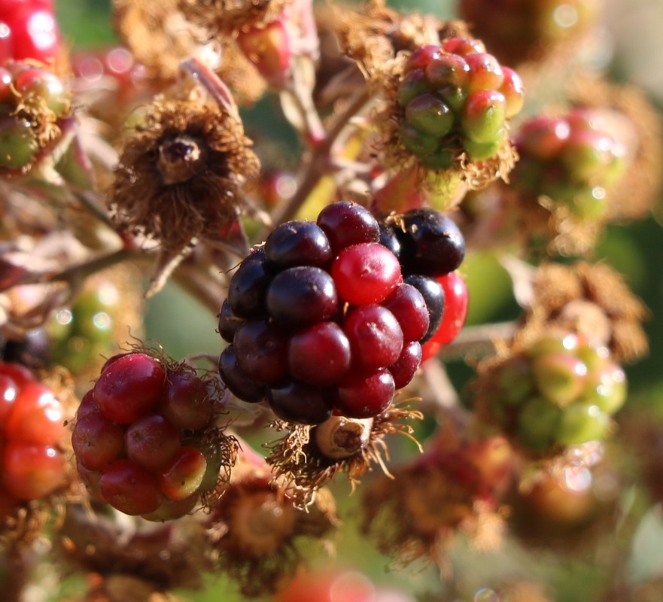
Of the red unripe berry cluster at (x=145, y=438) and the green berry cluster at (x=558, y=393), the camera is farther from the green berry cluster.
The distance separating the green berry cluster at (x=558, y=393) and the dried flower calyx at (x=181, y=172) is roughly 3.6 centimeters.
The physical width of the ripening blackberry at (x=336, y=312) comes out to 1.8 centimeters.
Side to side, the width of the red unripe berry cluster at (x=145, y=438) is about 1.1 centimeters.
At its longest, the dried brown husk at (x=323, y=468) measures roughly 1.1 centimeters.
